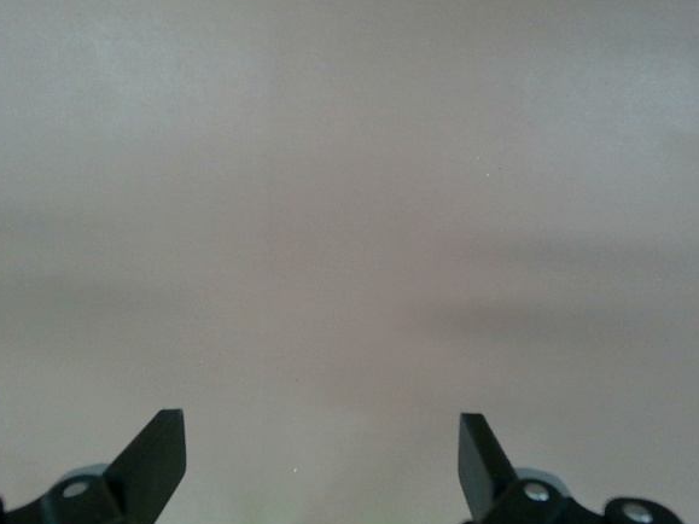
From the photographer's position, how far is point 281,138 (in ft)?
1.811

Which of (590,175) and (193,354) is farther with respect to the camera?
(193,354)

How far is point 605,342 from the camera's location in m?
0.604

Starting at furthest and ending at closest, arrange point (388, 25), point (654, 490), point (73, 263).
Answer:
point (654, 490) → point (73, 263) → point (388, 25)

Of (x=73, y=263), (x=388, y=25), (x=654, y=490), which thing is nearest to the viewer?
(x=388, y=25)

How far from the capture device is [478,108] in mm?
536

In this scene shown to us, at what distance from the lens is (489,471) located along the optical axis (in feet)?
0.378

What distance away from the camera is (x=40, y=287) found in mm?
610

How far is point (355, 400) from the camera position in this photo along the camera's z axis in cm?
63.7

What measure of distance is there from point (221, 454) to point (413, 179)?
46.5cm

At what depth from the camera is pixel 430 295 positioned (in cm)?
59.6

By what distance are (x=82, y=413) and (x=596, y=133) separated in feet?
2.509

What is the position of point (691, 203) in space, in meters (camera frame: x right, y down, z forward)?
(0.416, -0.071, 0.555)

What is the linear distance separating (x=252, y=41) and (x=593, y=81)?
15.43 inches

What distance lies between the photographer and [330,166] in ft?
1.832

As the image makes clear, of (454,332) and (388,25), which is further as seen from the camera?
(454,332)

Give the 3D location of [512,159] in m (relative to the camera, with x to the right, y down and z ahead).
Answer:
(0.194, -0.121, 0.549)

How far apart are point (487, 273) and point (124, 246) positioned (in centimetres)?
45.8

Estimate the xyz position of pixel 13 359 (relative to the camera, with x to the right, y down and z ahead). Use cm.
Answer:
(-45.5, 13.2, 63.7)

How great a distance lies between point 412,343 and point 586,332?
22.6 centimetres

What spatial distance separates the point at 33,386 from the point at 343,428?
16.97 inches

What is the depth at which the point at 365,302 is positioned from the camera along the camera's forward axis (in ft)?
1.971

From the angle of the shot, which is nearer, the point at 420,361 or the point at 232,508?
the point at 420,361
